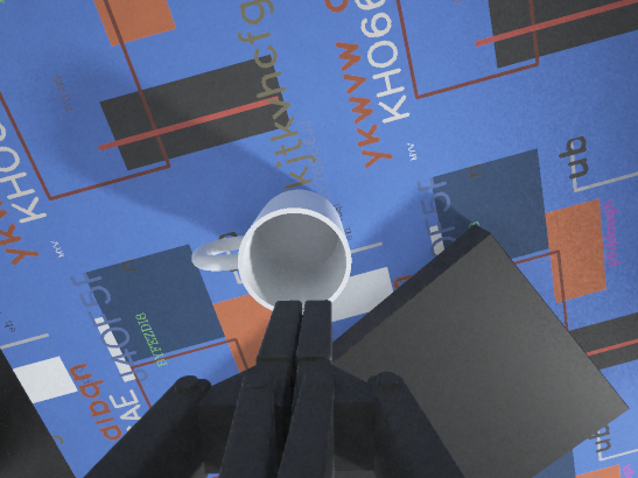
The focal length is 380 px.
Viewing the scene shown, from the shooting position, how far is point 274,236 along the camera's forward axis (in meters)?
0.30

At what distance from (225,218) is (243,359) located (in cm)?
12.5

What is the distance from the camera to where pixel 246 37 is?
0.864 ft

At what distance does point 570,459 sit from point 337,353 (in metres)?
0.28

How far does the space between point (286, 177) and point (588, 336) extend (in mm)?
305

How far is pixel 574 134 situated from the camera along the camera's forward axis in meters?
0.28

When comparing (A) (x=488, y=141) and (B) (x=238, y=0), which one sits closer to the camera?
(B) (x=238, y=0)

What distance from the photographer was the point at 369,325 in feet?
0.99

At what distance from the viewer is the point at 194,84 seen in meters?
0.27

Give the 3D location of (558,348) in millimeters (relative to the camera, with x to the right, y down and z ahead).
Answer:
(197, 90, 300)

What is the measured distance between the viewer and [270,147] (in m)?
0.28

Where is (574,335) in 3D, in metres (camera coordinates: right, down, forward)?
(0.232, 0.087, 0.329)

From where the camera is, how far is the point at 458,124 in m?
0.28

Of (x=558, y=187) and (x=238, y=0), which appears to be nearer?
(x=238, y=0)

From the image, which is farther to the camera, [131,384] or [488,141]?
[131,384]

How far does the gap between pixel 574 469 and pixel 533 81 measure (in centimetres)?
37.9

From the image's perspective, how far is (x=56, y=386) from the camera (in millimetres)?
334
